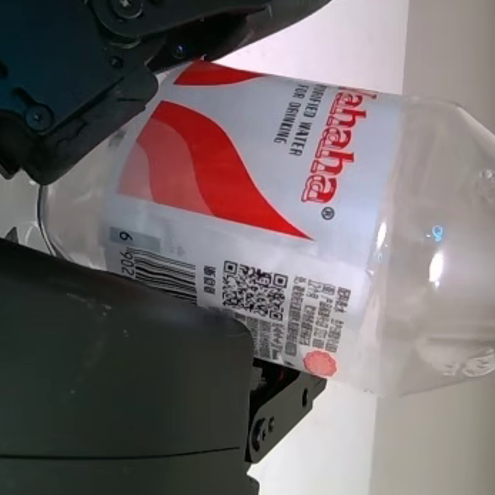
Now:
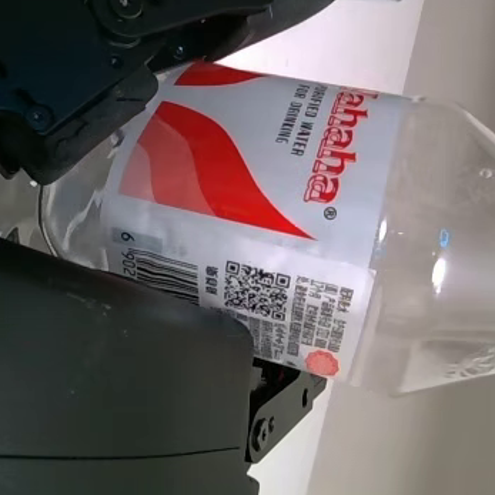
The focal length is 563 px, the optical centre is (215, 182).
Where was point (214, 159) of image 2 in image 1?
moved
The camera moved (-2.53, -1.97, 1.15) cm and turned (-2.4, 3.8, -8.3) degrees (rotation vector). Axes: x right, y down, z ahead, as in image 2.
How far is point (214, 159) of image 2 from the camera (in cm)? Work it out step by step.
Match in image 1: it moved, so can't triangulate
Depth by eye ≈ 9.7 cm
